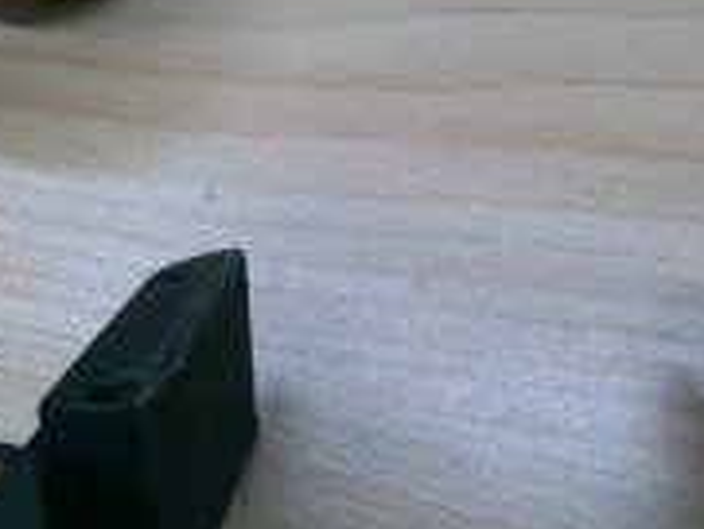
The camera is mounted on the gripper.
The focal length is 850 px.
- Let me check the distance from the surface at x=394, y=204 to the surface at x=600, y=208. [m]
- 0.030 meters
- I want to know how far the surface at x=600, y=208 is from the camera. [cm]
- 12.1 centimeters
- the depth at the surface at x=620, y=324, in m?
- 0.111 meters
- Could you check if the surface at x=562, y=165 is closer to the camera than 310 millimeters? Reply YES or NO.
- YES
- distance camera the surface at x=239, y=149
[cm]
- 13.0 centimeters
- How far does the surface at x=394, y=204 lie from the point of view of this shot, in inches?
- 4.9 inches
